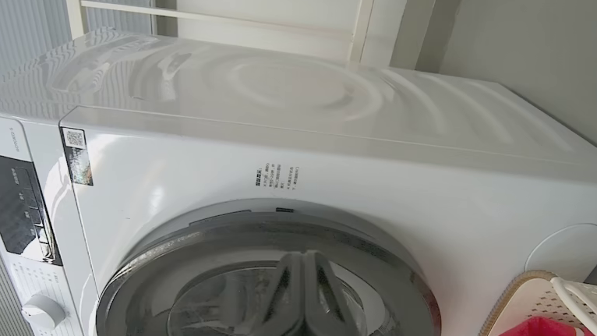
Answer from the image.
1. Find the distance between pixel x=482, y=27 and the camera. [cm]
101.4 centimetres
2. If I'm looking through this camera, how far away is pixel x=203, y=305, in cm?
53.8 centimetres
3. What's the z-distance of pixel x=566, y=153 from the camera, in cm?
53.4 centimetres
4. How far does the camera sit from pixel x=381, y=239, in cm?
47.1 centimetres
